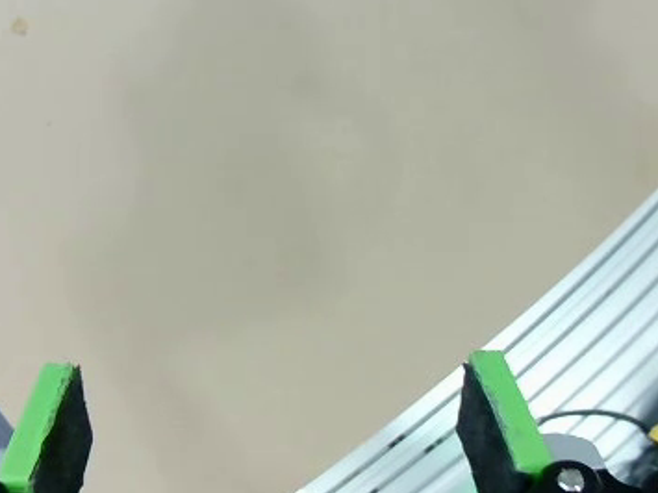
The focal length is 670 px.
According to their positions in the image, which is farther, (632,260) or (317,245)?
(632,260)

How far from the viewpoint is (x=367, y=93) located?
0.55 m

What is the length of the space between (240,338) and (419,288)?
0.16 m

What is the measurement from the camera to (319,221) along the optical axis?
0.56 m

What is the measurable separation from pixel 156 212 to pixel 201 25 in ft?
0.56

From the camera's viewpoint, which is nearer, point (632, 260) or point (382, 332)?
point (382, 332)

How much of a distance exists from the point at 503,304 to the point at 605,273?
0.19m

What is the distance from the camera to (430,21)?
0.54 meters

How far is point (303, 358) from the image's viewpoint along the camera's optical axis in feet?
1.86

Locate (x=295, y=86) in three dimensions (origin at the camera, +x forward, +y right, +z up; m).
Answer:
(0.555, -0.027, 0.135)

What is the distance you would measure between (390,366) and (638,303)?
30.7 cm

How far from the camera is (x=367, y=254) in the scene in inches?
21.98

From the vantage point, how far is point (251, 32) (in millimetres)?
556

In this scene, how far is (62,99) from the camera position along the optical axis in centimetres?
57.1

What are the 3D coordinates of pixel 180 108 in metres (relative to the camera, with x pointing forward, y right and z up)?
(0.564, -0.128, 0.119)

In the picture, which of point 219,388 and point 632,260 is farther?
point 632,260

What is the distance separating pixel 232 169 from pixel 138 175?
0.281ft

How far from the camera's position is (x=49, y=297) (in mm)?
581

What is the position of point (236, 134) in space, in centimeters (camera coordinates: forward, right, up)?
(56.1, -7.8, 9.5)

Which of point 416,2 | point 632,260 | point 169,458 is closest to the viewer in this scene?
point 416,2

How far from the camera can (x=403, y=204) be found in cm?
55.4

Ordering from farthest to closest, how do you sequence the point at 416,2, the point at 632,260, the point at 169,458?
1. the point at 632,260
2. the point at 169,458
3. the point at 416,2

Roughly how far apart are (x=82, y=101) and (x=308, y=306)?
0.900 ft
